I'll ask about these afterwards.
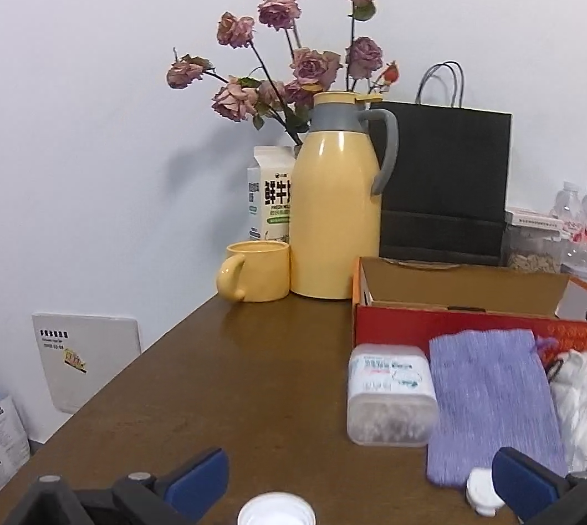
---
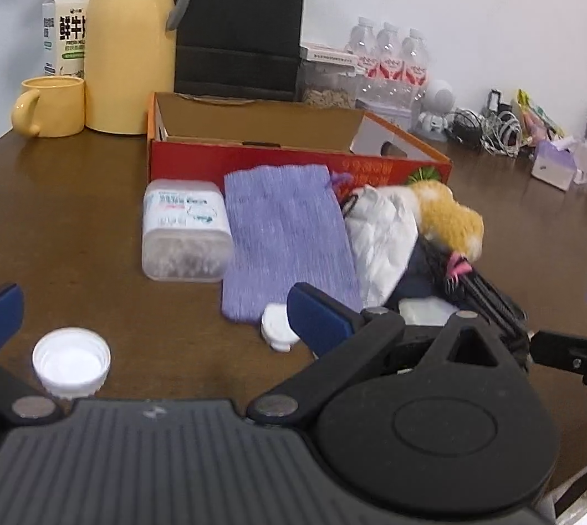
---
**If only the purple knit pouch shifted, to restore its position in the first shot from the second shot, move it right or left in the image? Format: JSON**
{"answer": "right"}

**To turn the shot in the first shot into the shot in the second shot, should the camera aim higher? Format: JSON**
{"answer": "no"}

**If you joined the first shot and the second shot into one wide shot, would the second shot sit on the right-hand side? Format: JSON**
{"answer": "yes"}

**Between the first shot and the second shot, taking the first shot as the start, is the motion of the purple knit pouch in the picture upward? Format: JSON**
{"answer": "yes"}

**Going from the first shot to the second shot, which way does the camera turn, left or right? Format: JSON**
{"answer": "right"}

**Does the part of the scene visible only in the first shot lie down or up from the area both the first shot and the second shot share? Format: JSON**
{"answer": "up"}

